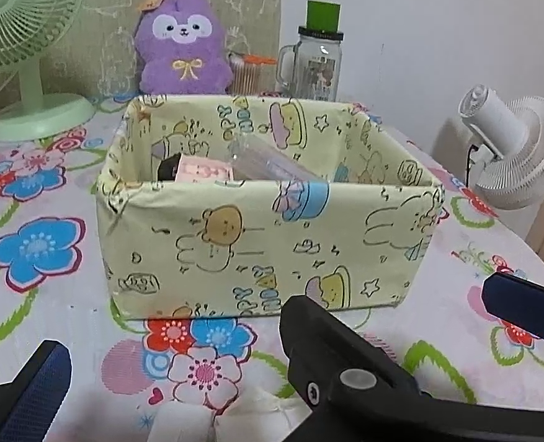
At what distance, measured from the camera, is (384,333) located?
24.2 cm

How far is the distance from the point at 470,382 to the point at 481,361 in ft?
0.08

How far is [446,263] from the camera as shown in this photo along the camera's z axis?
31.5 cm

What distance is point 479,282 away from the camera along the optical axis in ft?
0.98

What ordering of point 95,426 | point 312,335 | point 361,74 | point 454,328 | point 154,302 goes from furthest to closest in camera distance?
point 361,74, point 454,328, point 154,302, point 95,426, point 312,335

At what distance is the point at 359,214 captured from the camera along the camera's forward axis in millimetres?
201

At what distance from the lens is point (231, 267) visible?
0.668 feet

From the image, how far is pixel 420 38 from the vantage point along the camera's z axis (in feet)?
2.37

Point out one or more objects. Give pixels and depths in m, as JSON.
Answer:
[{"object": "green desk fan", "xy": [0, 12], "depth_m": 0.301}]

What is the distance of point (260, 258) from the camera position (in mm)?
204

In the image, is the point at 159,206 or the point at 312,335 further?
the point at 159,206

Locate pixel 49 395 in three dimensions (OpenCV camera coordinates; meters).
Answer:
(-0.059, 0.048, 0.083)

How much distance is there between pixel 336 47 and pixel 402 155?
1.222ft

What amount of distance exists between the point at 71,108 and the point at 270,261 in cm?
44.2

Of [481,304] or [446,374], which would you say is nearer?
[446,374]

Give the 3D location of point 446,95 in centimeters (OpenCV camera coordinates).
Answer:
(42.9, -30.0, 82.1)

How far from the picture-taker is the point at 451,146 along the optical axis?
91.2 centimetres

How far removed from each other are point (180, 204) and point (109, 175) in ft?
0.14
